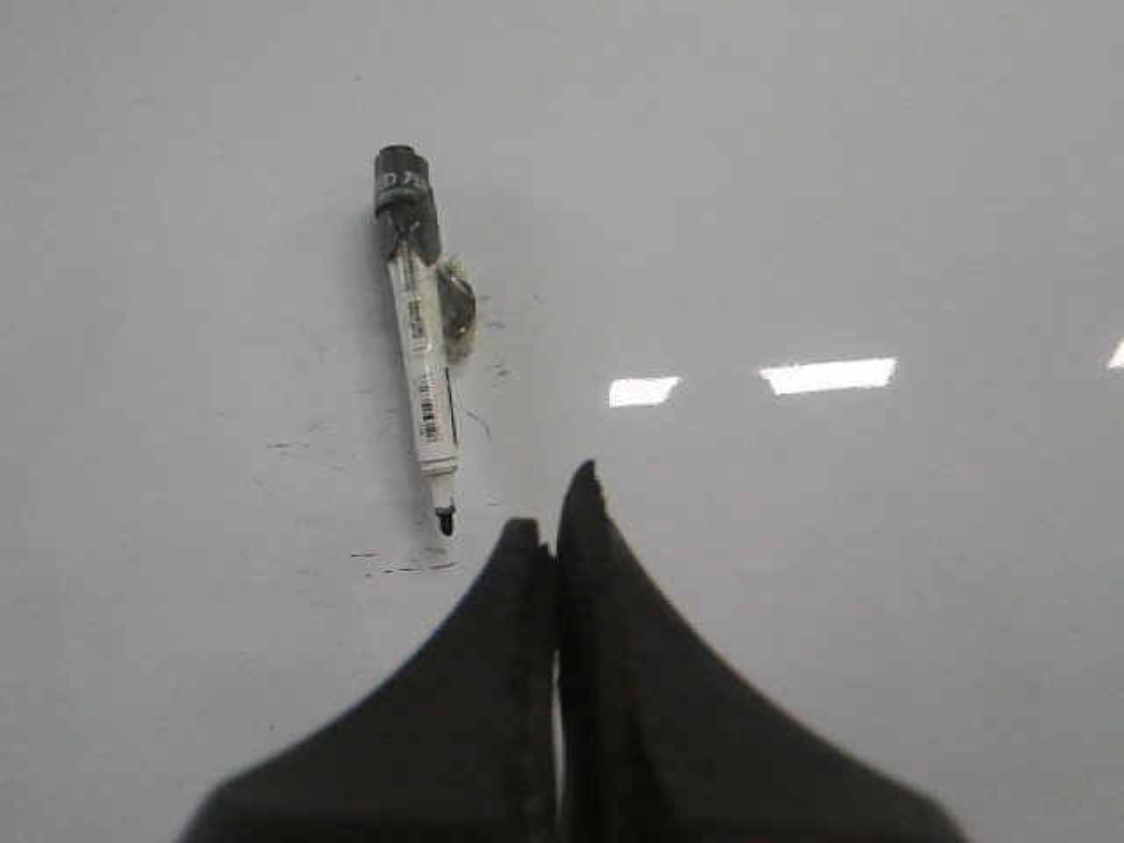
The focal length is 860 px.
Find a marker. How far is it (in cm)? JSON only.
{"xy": [404, 194], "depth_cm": 29.5}
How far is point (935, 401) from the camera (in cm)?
33.1
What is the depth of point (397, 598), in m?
0.318
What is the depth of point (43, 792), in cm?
30.8
